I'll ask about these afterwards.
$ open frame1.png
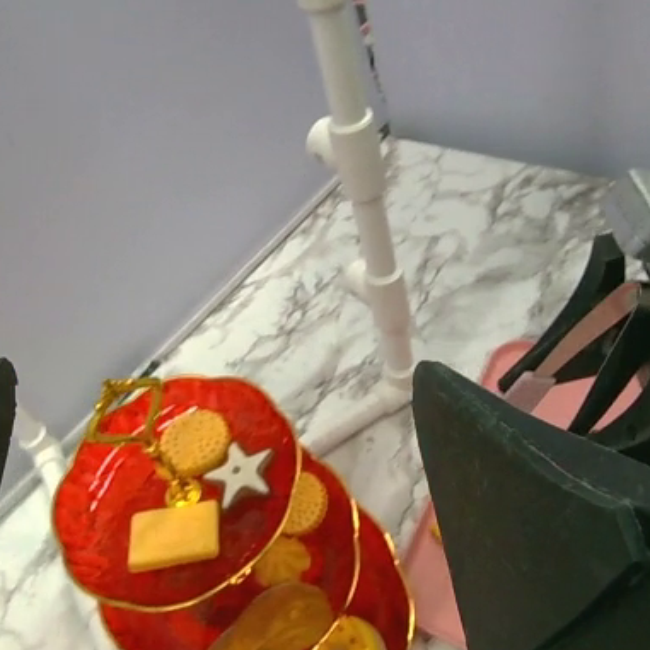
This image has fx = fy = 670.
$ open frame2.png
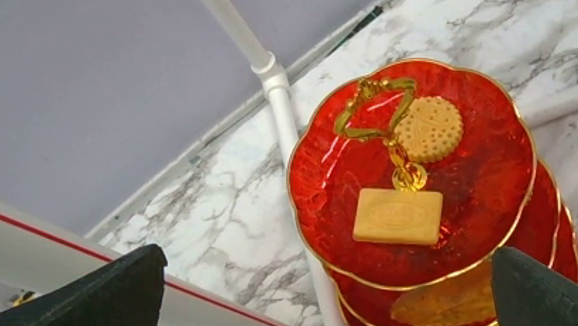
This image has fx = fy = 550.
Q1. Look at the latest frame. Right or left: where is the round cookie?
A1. right

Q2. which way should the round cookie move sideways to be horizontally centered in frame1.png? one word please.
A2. right

